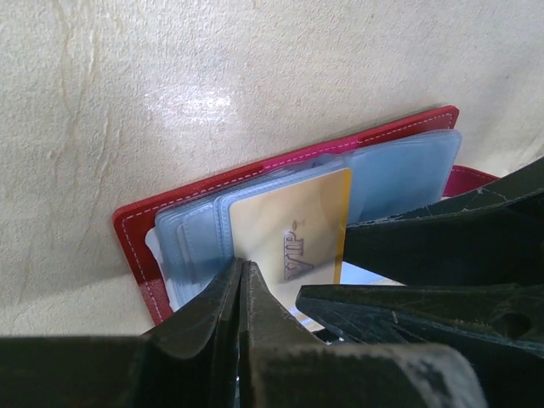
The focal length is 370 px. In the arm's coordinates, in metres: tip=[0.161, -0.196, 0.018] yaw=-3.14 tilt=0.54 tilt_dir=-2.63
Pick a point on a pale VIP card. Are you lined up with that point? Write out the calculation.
Pale VIP card: pixel (289, 220)
Spot straight below the gripper: (227, 246)
Gap right in the picture ≈ 0.023 m
Gap up in the picture ≈ 0.014 m
Picture right, in the arm's axes = (cos(yaw), sin(yaw)) = (cos(-3.14), sin(-3.14)) = (-1.000, -0.002)
Picture up, in the arm's axes = (-sin(yaw), cos(yaw)) = (0.002, -1.000)
Move = gap right · picture right + gap up · picture up = 0.023 · (-1.000, -0.002) + 0.014 · (0.002, -1.000) = (-0.023, -0.014) m
Goal = tip + move = (0.161, -0.196) + (-0.023, -0.014) = (0.138, -0.210) m
Length of the move = √((-0.023)² + (-0.014)²) = 0.027 m
Lined up (within 0.02 m)? 0.027 ≥ 0.02, so no
